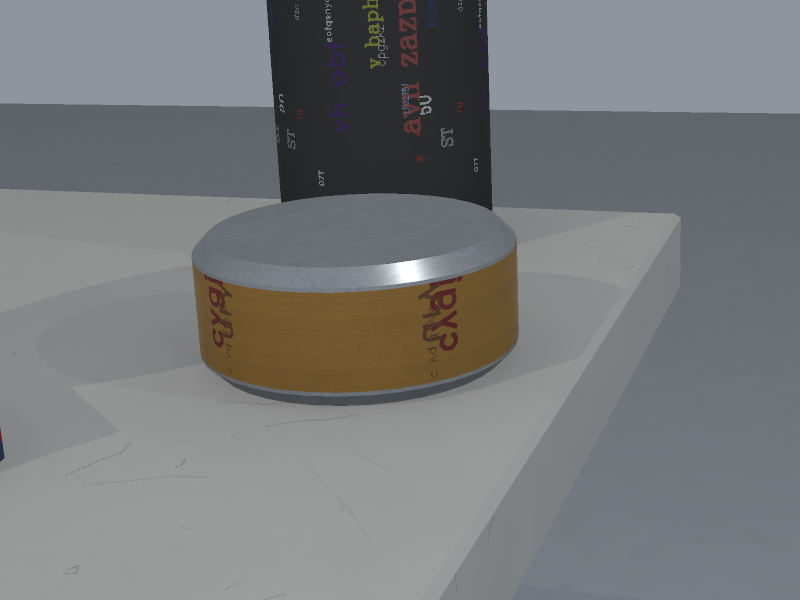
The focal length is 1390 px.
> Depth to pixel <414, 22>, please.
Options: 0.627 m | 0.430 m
0.430 m
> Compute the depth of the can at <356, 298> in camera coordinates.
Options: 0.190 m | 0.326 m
0.326 m
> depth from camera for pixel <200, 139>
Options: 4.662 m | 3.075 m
4.662 m
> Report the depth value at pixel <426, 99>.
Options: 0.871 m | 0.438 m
0.438 m
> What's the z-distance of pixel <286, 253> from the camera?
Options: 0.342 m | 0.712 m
0.342 m
